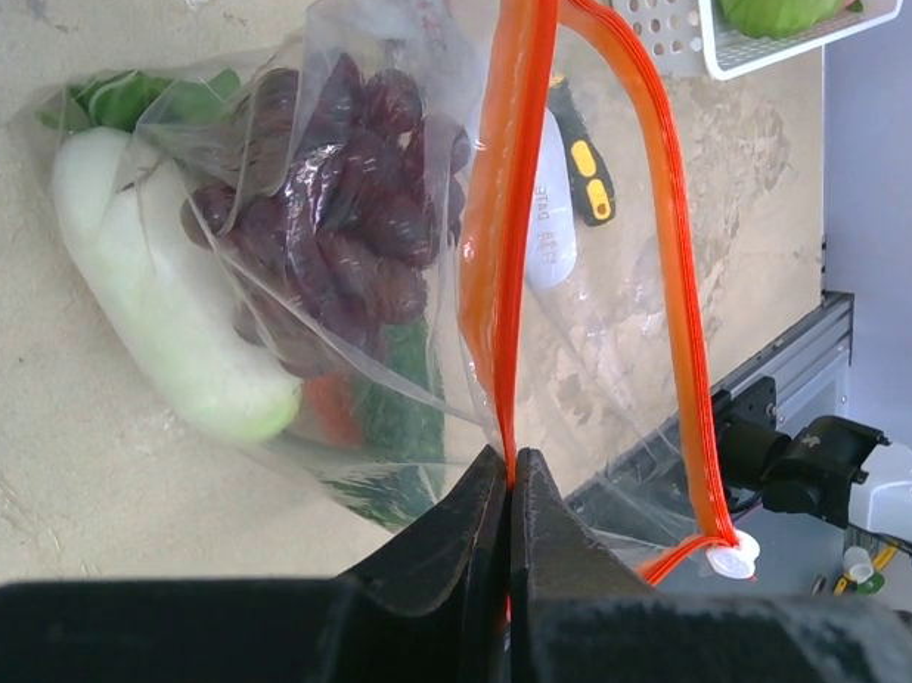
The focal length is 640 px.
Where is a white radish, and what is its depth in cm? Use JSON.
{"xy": [154, 278], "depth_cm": 23.0}
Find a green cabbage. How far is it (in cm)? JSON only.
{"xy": [757, 22], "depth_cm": 47.5}
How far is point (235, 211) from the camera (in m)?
0.202
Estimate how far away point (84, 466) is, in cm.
28.1
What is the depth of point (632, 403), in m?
0.541
